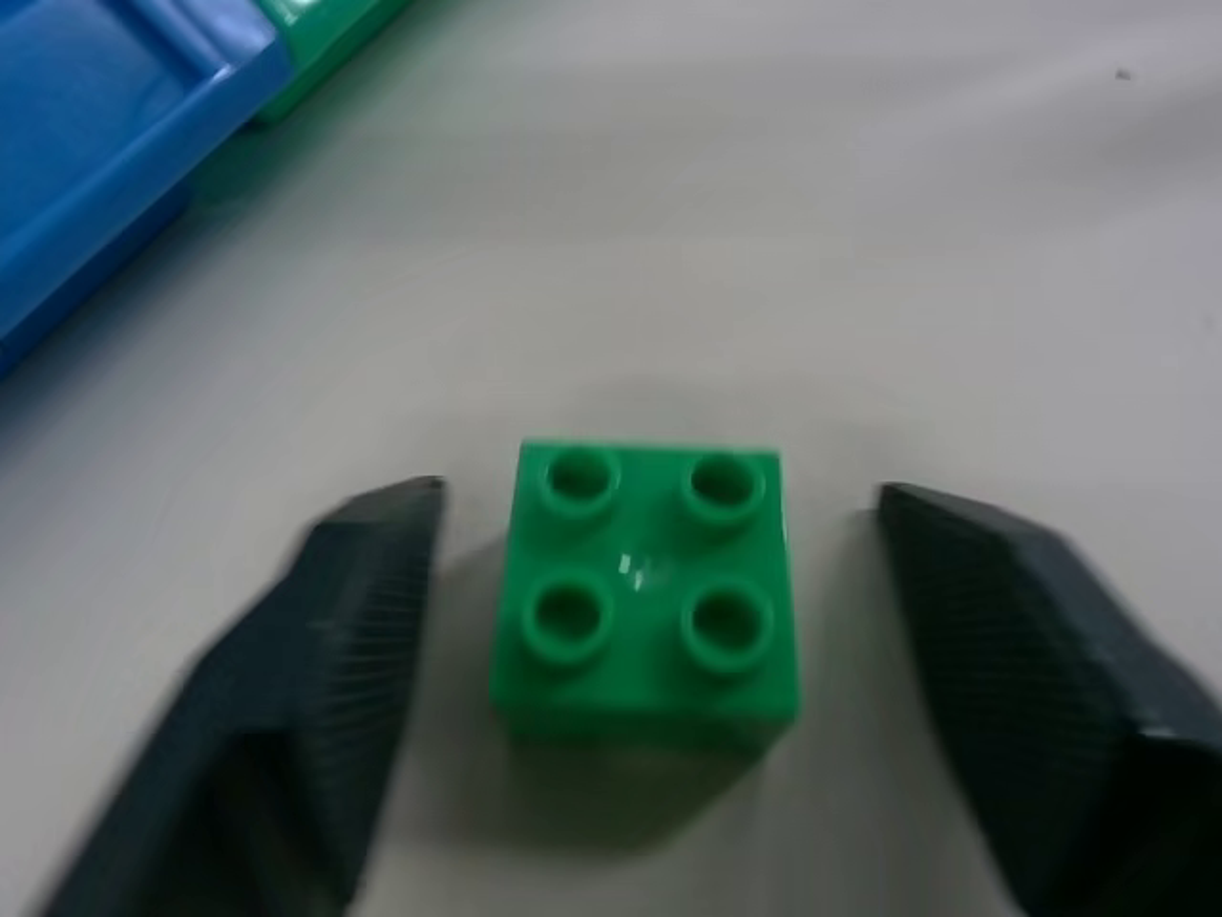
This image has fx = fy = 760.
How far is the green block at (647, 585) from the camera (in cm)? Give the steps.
Physical size ≈ 3.6 cm
Edge pixels: (641, 745), (654, 447)
Apparent size = √((654 − 641)² + (745 − 447)²) = 298 px
Depth = focal length × physical size / apparent size = 760 × 3.6 / 298 = 9.2 cm
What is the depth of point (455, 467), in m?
0.114
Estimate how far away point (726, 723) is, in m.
0.080
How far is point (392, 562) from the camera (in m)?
0.083
